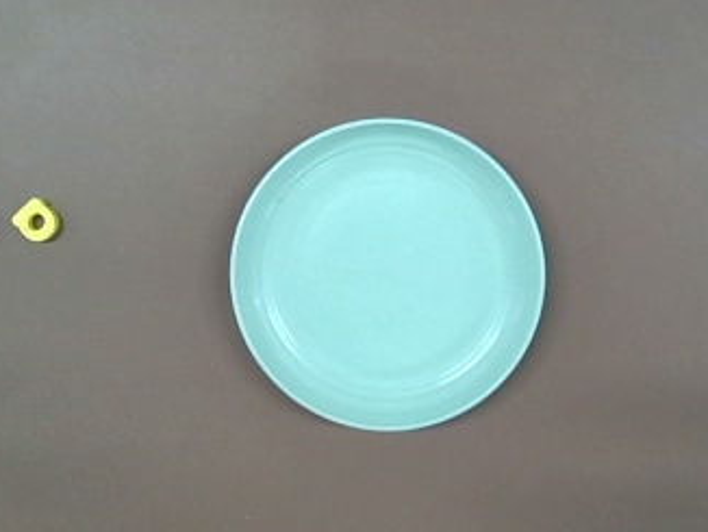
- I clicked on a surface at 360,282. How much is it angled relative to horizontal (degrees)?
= 1
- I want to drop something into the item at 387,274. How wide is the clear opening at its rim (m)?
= 0.187
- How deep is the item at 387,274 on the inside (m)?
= 0.022
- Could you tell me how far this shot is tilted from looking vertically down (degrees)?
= 7
